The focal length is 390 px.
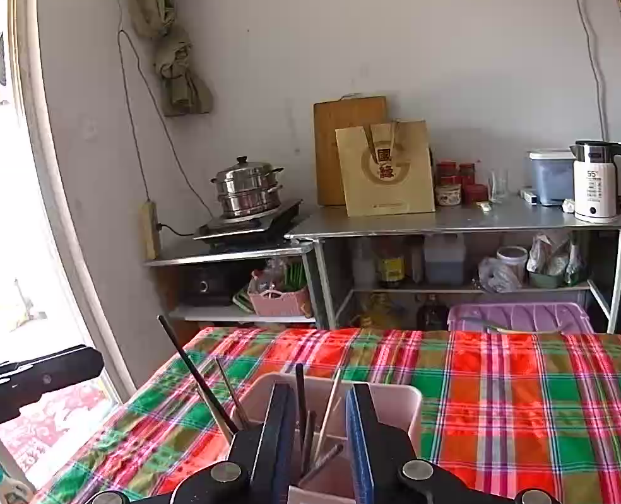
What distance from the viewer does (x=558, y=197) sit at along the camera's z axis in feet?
3.741

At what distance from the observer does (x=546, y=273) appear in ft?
4.233

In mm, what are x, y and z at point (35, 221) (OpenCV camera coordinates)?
(-1046, -149, 1211)

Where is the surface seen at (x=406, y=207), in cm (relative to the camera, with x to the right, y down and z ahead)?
(32.8, -15.9, 131.2)

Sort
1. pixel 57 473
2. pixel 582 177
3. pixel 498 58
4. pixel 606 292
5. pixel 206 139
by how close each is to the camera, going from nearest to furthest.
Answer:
1. pixel 57 473
2. pixel 582 177
3. pixel 606 292
4. pixel 498 58
5. pixel 206 139

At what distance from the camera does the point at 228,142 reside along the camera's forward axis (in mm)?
1742

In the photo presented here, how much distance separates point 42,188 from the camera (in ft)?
3.768

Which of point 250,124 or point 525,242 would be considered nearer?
point 525,242

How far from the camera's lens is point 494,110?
1321 mm

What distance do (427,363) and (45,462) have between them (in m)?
1.650

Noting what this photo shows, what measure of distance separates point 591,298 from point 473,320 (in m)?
0.519

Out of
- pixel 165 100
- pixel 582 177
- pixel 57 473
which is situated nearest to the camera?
pixel 57 473

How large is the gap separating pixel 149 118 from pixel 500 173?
4.715 feet

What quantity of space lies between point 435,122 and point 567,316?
0.888 metres

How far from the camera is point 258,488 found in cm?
6.9

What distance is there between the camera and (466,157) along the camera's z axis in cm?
141.8

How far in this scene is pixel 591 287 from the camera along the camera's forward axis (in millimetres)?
1188

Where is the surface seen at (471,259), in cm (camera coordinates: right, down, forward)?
(64.3, 1.9, 146.3)

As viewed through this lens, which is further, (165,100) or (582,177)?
(165,100)

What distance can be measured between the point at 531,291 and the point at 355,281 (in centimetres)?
70.9

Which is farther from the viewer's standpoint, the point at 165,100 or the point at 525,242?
the point at 165,100

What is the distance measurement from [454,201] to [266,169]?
708 millimetres

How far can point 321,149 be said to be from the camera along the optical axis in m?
1.577
